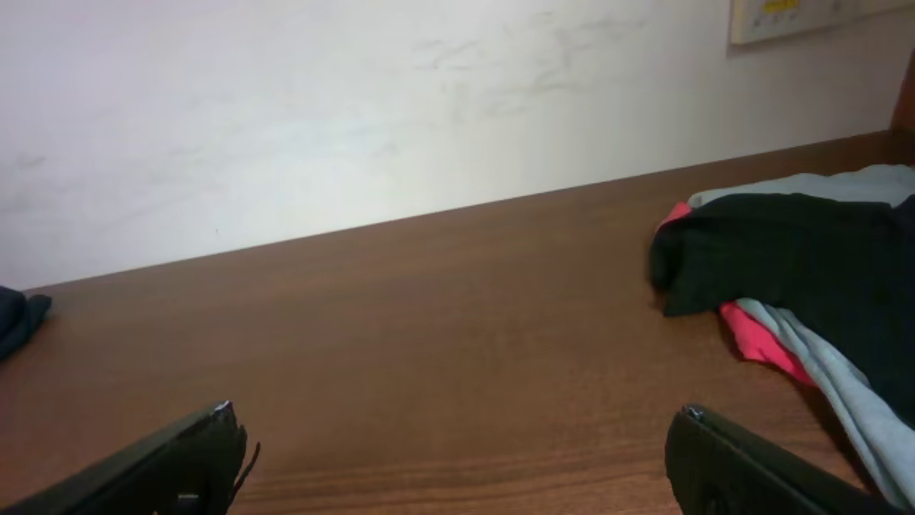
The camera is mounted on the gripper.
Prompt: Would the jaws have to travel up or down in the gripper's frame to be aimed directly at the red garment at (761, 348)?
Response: down

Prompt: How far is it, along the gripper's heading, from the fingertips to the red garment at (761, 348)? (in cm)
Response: ~18 cm

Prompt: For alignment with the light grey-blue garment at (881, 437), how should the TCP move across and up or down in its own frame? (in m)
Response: right by 0.21 m / down by 0.11 m

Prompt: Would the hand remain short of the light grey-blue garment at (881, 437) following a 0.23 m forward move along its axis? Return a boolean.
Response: false

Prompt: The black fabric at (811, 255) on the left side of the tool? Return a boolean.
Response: false

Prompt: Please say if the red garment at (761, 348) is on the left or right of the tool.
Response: right

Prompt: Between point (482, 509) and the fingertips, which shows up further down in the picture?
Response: point (482, 509)

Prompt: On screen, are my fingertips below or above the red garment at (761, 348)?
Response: below

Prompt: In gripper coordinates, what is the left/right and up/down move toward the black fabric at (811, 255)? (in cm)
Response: right by 26 cm / down by 7 cm

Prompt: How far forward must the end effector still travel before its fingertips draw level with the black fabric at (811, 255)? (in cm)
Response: ~24 cm

